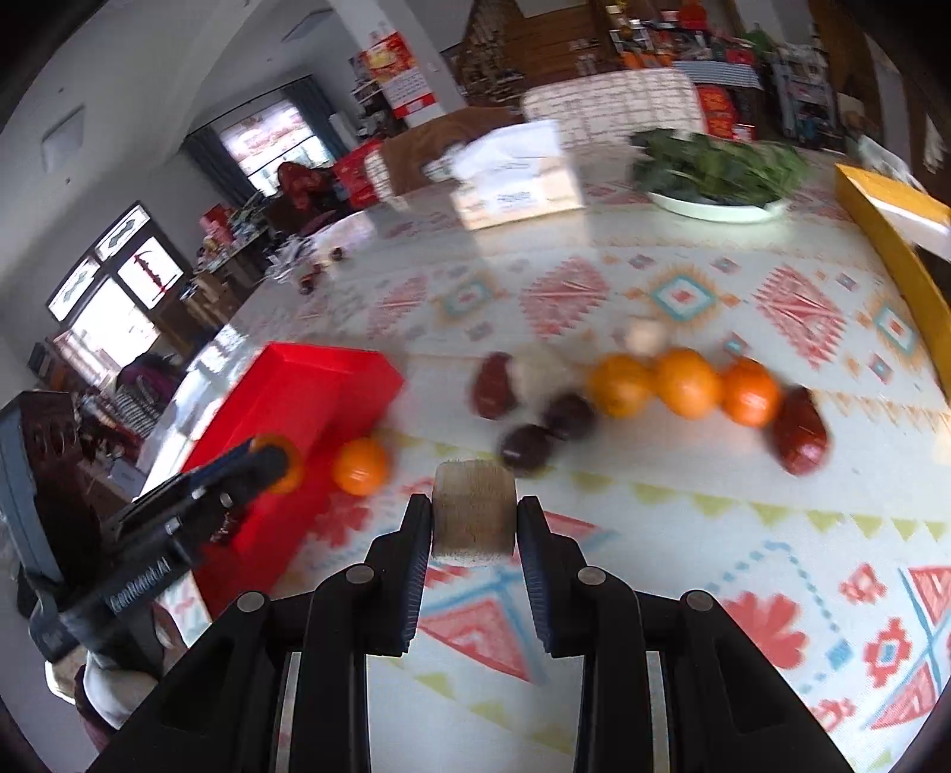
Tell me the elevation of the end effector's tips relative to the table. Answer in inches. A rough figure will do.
2

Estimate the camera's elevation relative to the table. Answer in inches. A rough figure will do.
7

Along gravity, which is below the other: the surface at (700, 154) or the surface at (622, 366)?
surface at (622, 366)

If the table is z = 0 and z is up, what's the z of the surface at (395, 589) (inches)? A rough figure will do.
4

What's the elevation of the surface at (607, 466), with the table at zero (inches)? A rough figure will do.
0

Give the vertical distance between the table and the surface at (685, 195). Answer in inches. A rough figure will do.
1

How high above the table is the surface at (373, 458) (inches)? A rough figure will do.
1

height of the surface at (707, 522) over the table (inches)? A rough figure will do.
0

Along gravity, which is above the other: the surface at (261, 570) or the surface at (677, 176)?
surface at (677, 176)

